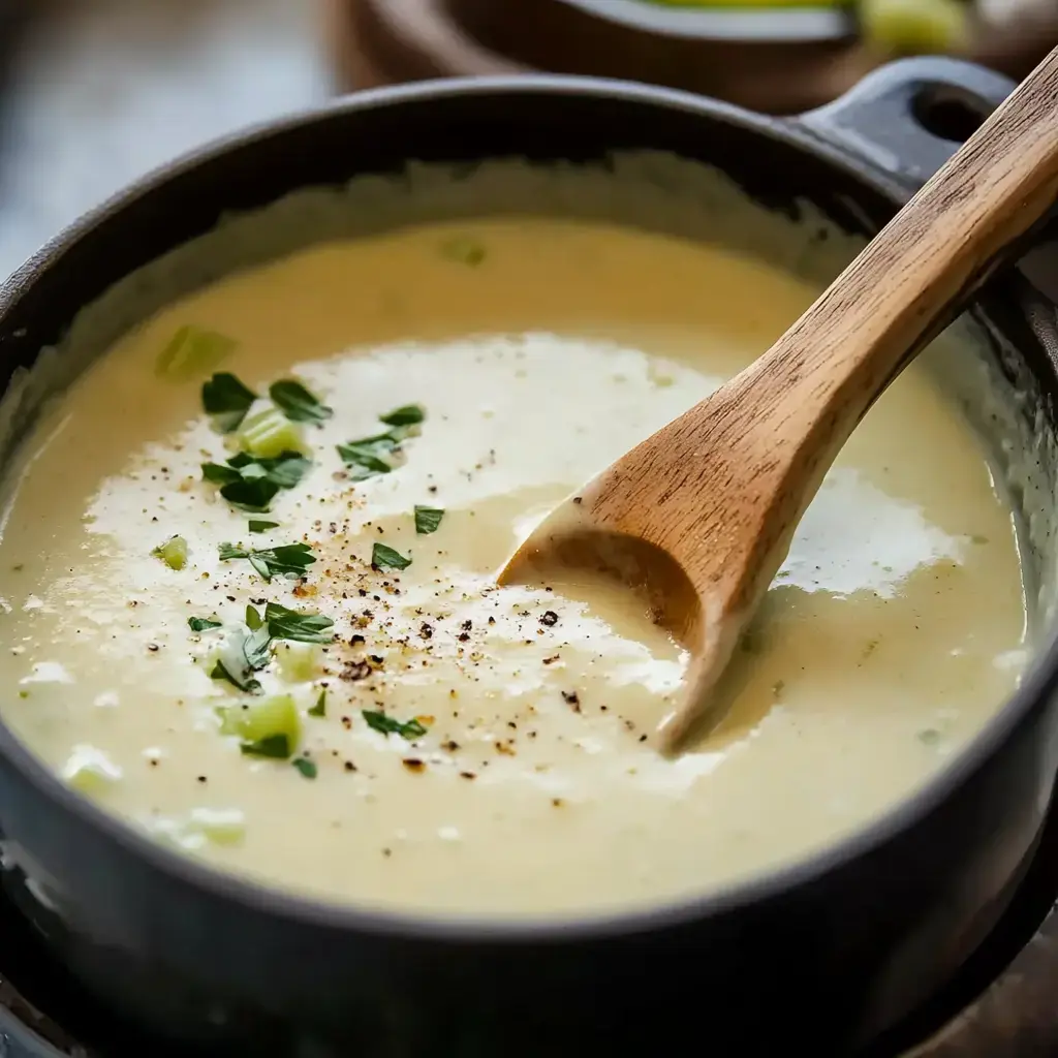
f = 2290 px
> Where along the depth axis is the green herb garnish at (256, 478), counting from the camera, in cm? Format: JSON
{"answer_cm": 46.1}
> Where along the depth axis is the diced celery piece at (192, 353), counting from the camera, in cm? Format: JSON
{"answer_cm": 49.5}
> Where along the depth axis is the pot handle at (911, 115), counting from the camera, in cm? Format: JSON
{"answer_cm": 47.5}
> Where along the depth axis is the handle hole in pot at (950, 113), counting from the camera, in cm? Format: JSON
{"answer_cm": 48.6}
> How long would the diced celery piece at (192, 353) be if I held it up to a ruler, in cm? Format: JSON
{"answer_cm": 1.8}
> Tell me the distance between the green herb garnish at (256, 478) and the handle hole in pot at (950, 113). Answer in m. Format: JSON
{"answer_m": 0.165}
